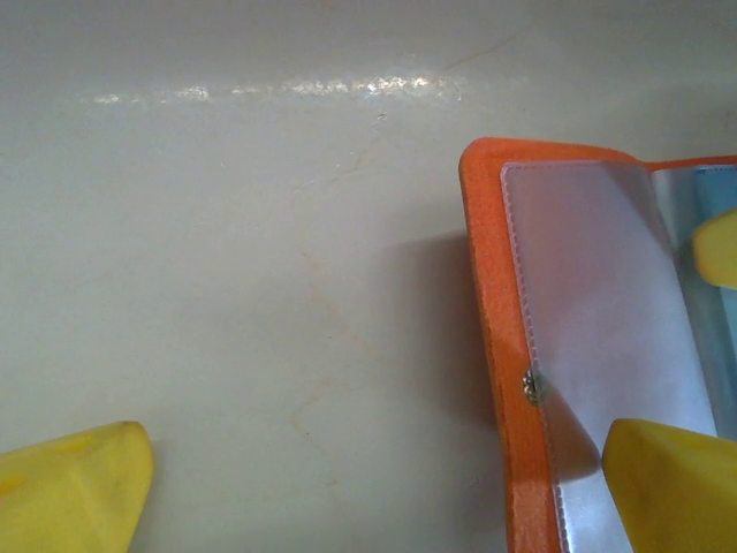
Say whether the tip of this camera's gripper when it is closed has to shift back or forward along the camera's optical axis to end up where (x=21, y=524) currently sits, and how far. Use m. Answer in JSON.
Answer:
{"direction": "back", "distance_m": 0.032}

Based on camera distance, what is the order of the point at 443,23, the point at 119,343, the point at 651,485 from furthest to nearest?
the point at 443,23
the point at 119,343
the point at 651,485

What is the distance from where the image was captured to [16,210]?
0.099 m

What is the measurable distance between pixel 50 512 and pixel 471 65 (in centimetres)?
13.4

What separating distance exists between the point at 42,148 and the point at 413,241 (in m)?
0.089

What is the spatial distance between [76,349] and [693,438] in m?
0.124

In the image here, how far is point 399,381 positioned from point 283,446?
0.102 ft

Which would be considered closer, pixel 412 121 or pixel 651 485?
pixel 651 485

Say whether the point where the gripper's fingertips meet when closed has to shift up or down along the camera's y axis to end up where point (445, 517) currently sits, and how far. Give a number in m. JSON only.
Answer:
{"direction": "down", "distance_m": 0.025}

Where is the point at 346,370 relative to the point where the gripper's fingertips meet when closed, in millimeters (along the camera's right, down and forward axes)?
(-7, -12, 16)

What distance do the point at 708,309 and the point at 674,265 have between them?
0.048ft

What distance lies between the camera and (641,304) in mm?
106

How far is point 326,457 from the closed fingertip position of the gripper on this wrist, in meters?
0.019

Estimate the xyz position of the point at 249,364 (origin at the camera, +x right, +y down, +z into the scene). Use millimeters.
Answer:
(-28, 21, 105)

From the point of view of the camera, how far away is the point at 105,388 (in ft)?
0.324

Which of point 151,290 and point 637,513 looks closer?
point 637,513

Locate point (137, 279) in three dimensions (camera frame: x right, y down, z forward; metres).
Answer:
(-0.053, 0.001, 0.102)

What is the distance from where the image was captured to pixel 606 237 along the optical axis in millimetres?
103

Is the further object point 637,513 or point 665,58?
point 665,58

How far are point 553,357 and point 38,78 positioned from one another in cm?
12.9

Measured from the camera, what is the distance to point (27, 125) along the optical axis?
0.332 feet

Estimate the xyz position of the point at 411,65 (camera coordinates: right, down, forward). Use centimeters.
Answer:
(1.2, -5.7, 12.2)

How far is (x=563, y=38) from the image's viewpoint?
13.3 centimetres

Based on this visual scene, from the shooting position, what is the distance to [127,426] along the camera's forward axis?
0.287ft

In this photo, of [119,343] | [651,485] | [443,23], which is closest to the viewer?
[651,485]

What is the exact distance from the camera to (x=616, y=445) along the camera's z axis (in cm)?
8.9

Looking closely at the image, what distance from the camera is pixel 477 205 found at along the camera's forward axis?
0.289 feet
